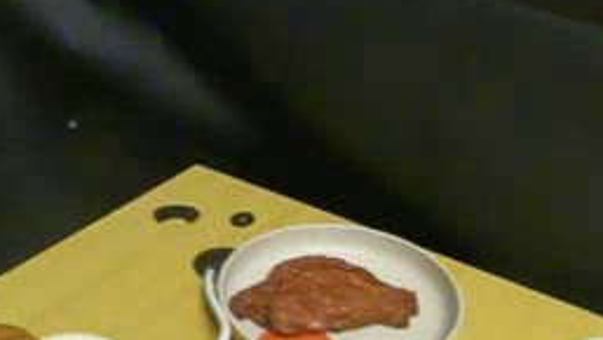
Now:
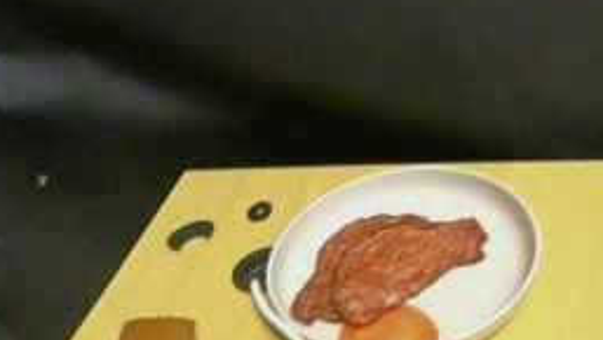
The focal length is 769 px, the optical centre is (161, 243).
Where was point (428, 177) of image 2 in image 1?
[393, 246]
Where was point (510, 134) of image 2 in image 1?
[476, 240]
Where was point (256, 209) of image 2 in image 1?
[240, 216]
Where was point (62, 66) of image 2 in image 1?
[135, 40]
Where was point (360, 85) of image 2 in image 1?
[375, 148]
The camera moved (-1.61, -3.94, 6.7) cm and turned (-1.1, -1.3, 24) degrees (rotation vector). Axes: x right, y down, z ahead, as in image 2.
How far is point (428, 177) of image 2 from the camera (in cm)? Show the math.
In image 1: (393, 246)
Lens distortion: too large to triangulate
Depth by eye ≈ 60.9 cm
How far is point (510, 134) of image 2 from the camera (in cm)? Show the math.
In image 1: (476, 240)
Lens distortion: too large to triangulate
Depth by eye ≈ 63.5 cm
